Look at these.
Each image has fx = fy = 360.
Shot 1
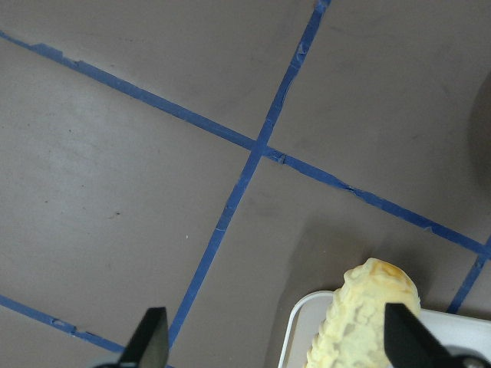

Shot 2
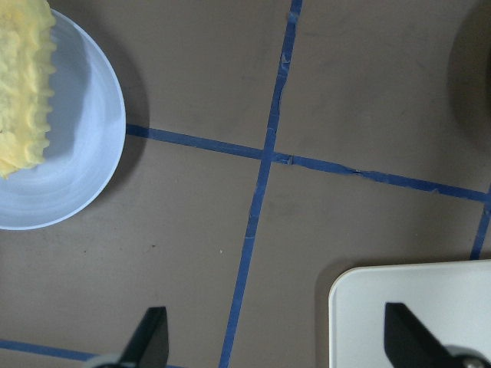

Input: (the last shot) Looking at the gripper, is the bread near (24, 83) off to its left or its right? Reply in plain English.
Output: Compared with the jaws, the bread near (24, 83) is off to the left.
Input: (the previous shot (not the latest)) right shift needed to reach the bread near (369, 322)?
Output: Yep.
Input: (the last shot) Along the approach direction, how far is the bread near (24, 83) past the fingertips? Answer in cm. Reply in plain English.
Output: Projected onto the approach axis, the distance from the fingertips to the bread near (24, 83) comes to 13.4 cm.
